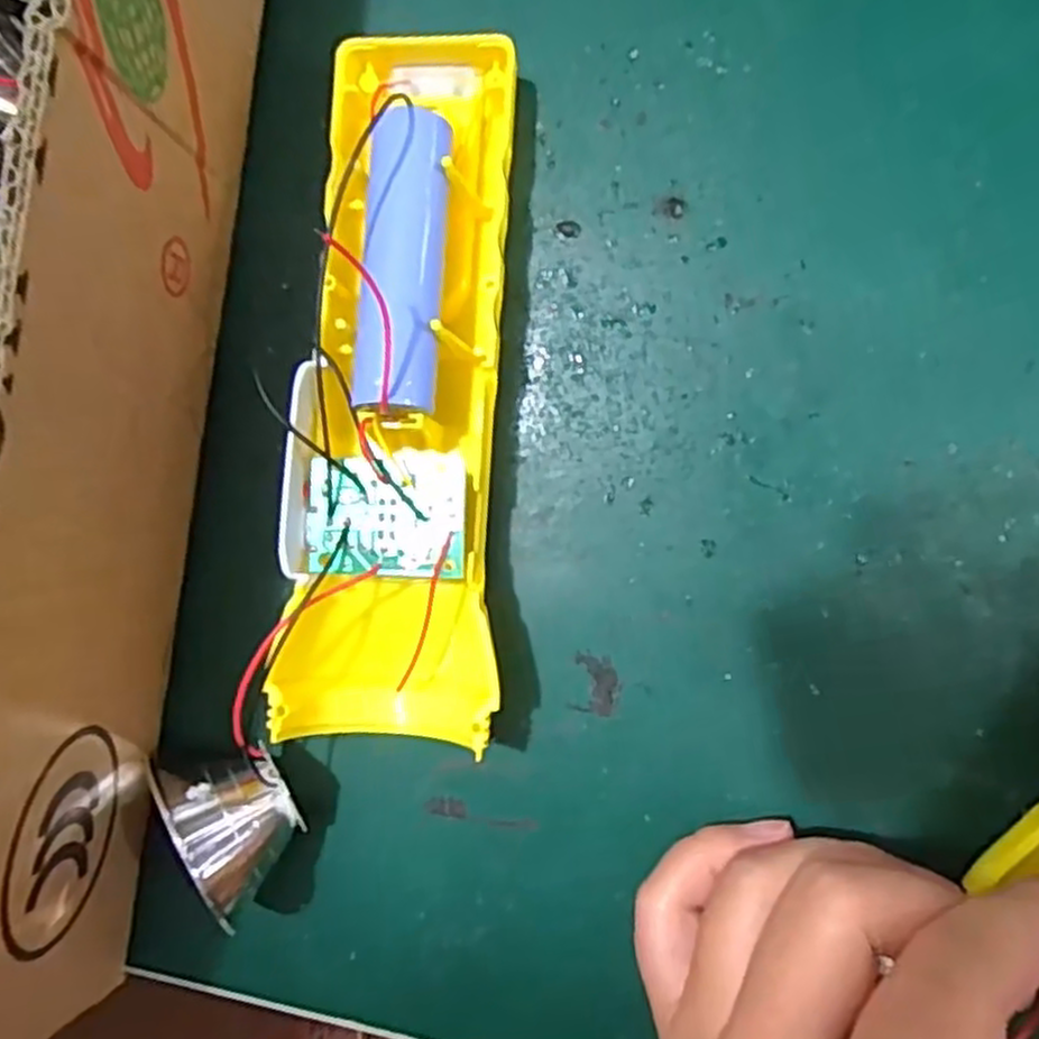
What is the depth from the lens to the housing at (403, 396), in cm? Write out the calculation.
Edges: (403, 35), (381, 734)
Real size across the view ≈ 16.4 cm
Apparent size = √((403 - 381)² + (734 - 35)²) = 699 px
Focal length ≈ 850 px
Depth = focal length × real size / apparent size = 850 × 16.4 / 699 = 19.9 cm
